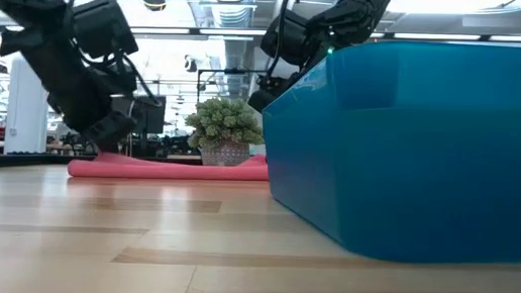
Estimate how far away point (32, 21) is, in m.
0.41
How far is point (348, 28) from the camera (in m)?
0.47
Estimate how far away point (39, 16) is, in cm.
41.0
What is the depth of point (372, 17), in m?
0.45
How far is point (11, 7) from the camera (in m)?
0.39
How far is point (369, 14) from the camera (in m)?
0.45
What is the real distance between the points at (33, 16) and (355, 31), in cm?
42.0
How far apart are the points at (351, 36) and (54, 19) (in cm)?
41.4
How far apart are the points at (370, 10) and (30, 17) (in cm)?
43.9
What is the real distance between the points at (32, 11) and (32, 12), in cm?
0.2
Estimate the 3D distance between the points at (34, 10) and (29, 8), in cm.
0.5
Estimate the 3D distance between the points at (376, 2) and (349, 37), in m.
0.06
